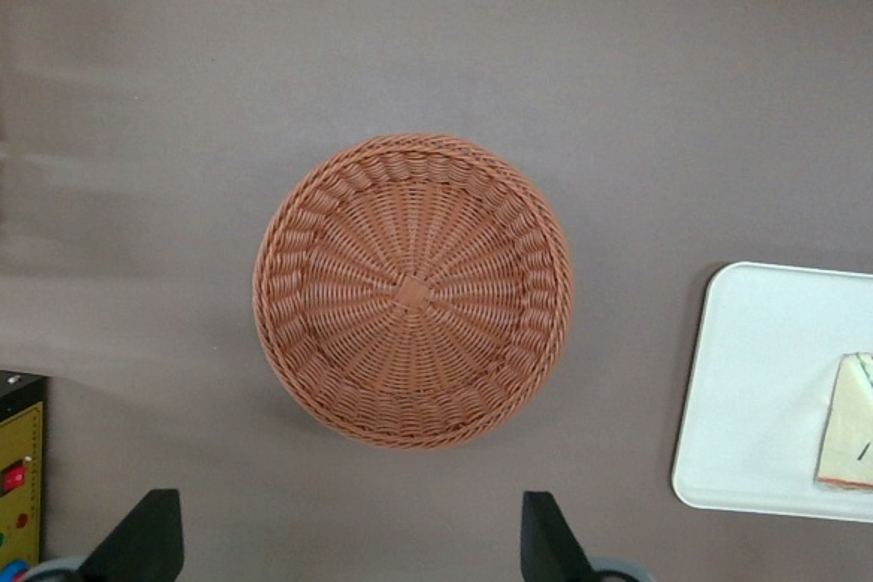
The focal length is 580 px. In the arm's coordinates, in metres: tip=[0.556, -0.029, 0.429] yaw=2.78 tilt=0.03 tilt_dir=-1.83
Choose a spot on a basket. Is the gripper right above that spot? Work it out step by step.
Basket: at (414, 288)
Where the gripper would land: (386, 309)
Gap right in the image: about 0.027 m
Gap up in the image: about 0.021 m
Image right, in the arm's axes = (cos(yaw), sin(yaw)) = (cos(2.78), sin(2.78)) = (-0.935, 0.354)
Image up, in the arm's axes = (-sin(yaw), cos(yaw)) = (-0.354, -0.935)
Move = gap right * image right + gap up * image up = 0.027 * (-0.935, 0.354) + 0.021 * (-0.354, -0.935) = (-0.033, -0.010) m
Target = tip + move = (0.556, -0.029) + (-0.033, -0.010) = (0.523, -0.039) m
Distance to move = sqrt((-0.033)^2 + (-0.010)^2) = 0.034 m
Lined up (within 0.02 m)? 0.034 >= 0.02, so no
